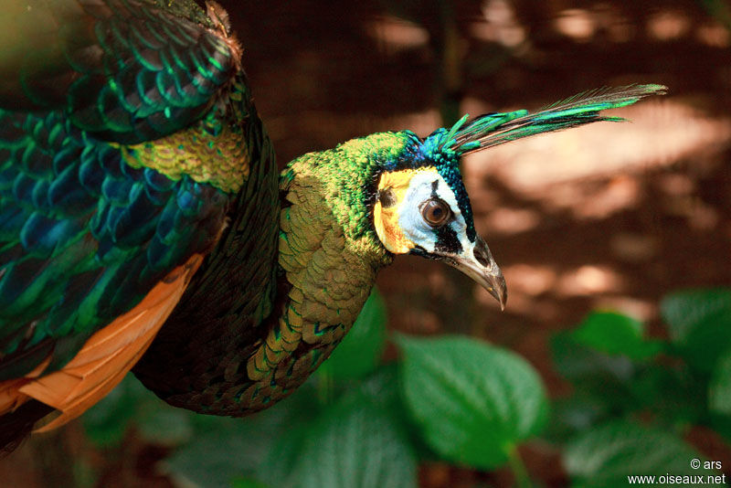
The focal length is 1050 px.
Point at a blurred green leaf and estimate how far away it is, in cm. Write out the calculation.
Position in the image: (471, 398)
Edge pixels: (397, 342), (531, 435)
Apparent size = √((531 − 397)² + (435 − 342)²) = 163 px
True size ≈ 8.5 cm
Distance = focal length × true size ÷ apparent size = 1050 × 8.5 ÷ 163 = 54.8 cm
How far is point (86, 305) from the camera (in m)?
0.29
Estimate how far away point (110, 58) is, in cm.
29.4
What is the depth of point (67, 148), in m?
0.29
